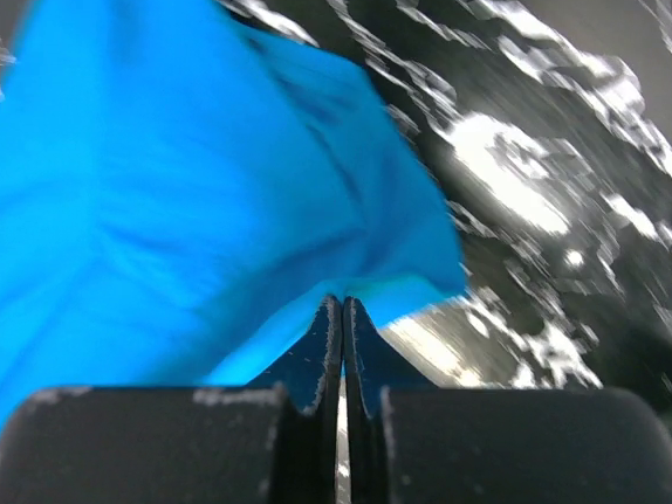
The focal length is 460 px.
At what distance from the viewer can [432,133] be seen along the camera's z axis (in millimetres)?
272

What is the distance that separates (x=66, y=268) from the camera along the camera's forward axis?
13.76 inches

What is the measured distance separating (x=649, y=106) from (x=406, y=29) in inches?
5.53

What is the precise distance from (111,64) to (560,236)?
301mm

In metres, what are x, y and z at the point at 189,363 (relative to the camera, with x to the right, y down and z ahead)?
(-0.113, 0.085, 0.355)

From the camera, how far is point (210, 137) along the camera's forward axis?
0.29 metres

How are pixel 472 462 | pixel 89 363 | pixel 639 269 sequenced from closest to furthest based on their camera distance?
pixel 472 462 < pixel 639 269 < pixel 89 363

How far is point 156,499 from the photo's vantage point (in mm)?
30

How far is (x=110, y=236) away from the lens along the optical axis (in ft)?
1.09

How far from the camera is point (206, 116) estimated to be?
290 mm

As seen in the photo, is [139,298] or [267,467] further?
[139,298]

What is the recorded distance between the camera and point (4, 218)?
344 millimetres

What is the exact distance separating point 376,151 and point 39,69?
0.745 feet

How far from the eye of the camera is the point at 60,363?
15.22 inches

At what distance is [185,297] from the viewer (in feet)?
1.11

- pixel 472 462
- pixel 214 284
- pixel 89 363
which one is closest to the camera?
pixel 472 462

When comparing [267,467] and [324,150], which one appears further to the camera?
[324,150]

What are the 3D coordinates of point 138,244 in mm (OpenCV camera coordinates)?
(-141, -5, 330)

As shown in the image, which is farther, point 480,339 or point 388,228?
point 480,339

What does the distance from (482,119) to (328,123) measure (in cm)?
9.1

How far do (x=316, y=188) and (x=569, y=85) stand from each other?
15.7 centimetres

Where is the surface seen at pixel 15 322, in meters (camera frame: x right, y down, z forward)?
(-0.260, 0.057, 0.376)

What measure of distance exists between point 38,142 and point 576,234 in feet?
1.18
